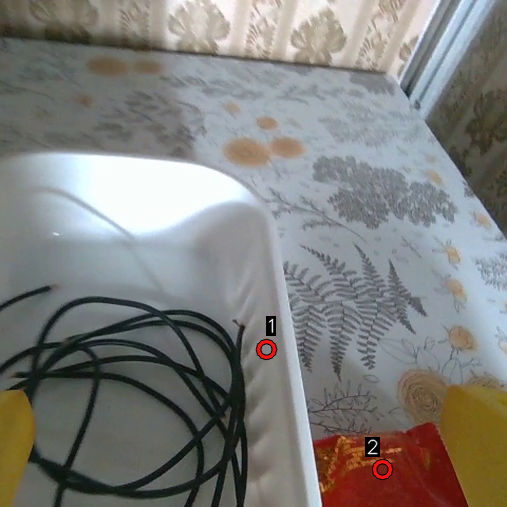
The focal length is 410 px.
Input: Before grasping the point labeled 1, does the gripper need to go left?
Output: No.
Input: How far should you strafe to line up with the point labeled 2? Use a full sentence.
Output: The off-center distance of the point labeled 2 from the gripper centerline is 6.6 cm to the right.
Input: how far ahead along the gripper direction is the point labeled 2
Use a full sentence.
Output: The approach depth from the fingertips to the point labeled 2 is about 5.3 cm.
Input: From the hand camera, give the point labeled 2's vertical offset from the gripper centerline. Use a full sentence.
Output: The gripper's vertical error to the point labeled 2, expressed in its own frame, is 9.1 cm down.
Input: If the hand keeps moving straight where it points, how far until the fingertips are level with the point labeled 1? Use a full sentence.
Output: Counting only the direction the gripper points, the point labeled 1 is ahead of the jaw tips by 8.7 cm.
